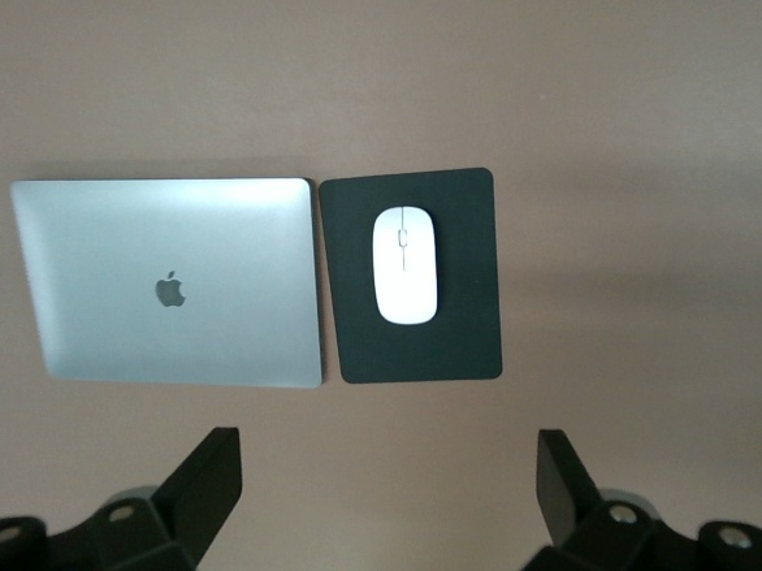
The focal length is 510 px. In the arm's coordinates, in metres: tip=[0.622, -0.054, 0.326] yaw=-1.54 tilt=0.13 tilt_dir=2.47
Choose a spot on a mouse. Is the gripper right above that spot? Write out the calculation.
Mouse: at (403, 229)
Spot straight below the gripper: (437, 267)
Error right in the image ~ -0.030 m
Error up in the image ~ 0.037 m
Image right, in the arm's axes = (cos(yaw), sin(yaw)) = (cos(-1.54), sin(-1.54)) = (0.031, -1.000)
Image up, in the arm's axes = (-sin(yaw), cos(yaw)) = (1.000, 0.031)
Move = error right * image right + error up * image up = -0.030 * (0.031, -1.000) + 0.037 * (1.000, 0.031) = (0.036, 0.031) m
Goal = tip + move = (0.622, -0.054) + (0.036, 0.031) = (0.658, -0.023) m
Length of the move = sqrt(0.036**2 + 0.031**2) = 0.048 m
Lined up (within 0.02 m)? 0.048 >= 0.02, so no
